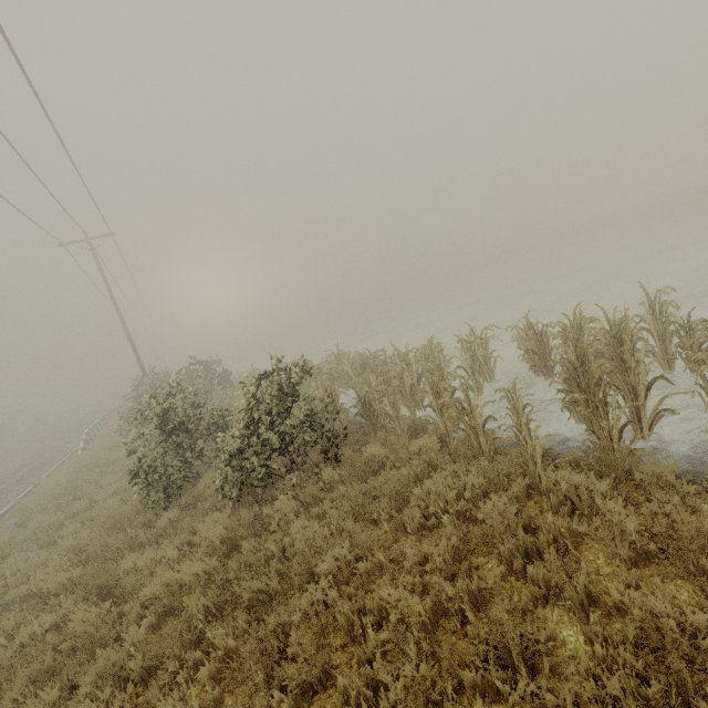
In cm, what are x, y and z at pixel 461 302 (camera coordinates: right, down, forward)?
(941, -449, 3089)

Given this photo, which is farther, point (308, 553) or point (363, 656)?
point (308, 553)

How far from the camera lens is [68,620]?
562cm

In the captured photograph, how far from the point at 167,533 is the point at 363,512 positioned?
4.79 meters

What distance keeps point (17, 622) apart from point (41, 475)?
721 inches

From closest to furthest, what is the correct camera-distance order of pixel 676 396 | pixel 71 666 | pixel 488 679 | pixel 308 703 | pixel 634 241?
1. pixel 488 679
2. pixel 308 703
3. pixel 71 666
4. pixel 676 396
5. pixel 634 241

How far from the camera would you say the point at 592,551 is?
384 centimetres

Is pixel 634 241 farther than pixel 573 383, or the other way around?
pixel 634 241

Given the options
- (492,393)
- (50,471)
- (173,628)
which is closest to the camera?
(173,628)

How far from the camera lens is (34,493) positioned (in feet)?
53.8

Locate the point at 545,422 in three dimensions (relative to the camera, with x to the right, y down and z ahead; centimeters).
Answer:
(392, 139, 723)

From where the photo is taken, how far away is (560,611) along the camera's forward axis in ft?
11.5

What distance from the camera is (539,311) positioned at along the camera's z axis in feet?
56.7

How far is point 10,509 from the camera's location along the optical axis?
49.7 ft

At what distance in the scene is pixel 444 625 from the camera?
379cm

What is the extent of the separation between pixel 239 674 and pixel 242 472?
385 centimetres

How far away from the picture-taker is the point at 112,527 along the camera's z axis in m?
8.30

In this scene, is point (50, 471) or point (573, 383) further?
point (50, 471)

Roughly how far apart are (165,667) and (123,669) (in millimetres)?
714

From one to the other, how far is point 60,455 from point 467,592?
31069 millimetres

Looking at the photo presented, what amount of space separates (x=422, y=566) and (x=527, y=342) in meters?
6.66
